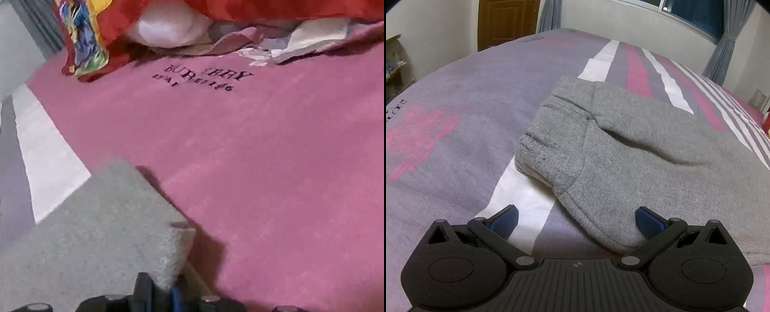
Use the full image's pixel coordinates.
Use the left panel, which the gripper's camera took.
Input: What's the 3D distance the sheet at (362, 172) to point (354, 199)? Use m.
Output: 0.018
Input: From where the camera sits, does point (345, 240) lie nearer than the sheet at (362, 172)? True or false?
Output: true
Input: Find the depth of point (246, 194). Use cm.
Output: 19.0
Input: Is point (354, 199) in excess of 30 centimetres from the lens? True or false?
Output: false
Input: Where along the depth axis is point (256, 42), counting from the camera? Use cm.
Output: 35.8
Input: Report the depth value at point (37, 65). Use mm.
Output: 1793
